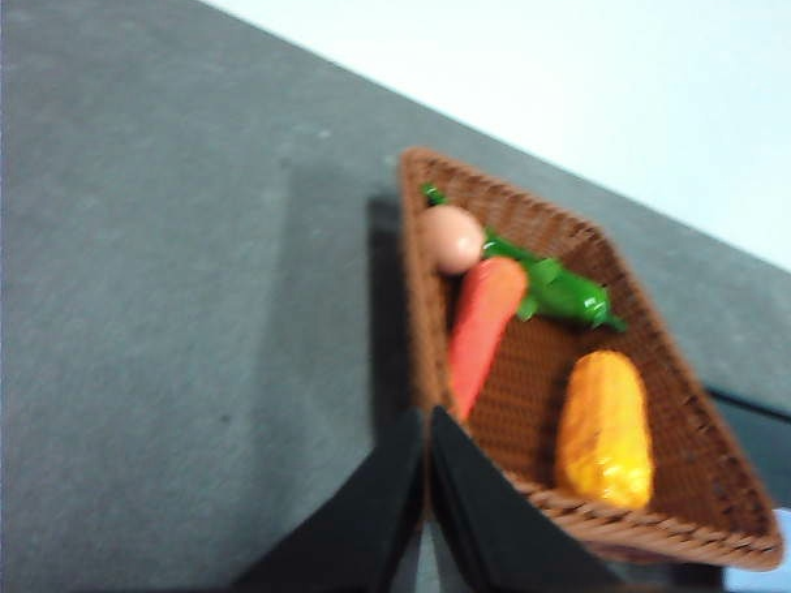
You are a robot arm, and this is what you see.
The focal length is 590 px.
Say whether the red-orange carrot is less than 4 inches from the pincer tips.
No.

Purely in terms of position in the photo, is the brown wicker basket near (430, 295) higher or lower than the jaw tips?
Higher.

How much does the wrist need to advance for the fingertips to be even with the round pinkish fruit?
11.0 inches.

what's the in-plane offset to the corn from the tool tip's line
Right 3.5 inches, down 4.1 inches.

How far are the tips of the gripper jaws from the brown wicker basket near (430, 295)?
7.0 inches.

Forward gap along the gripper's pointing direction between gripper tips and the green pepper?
11.2 inches.

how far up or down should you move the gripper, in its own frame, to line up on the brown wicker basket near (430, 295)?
Down 1.6 inches.

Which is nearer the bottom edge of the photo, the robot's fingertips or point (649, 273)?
The robot's fingertips.

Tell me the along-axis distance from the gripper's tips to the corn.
5.8 inches.

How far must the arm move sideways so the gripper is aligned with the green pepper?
Right 3.6 inches.

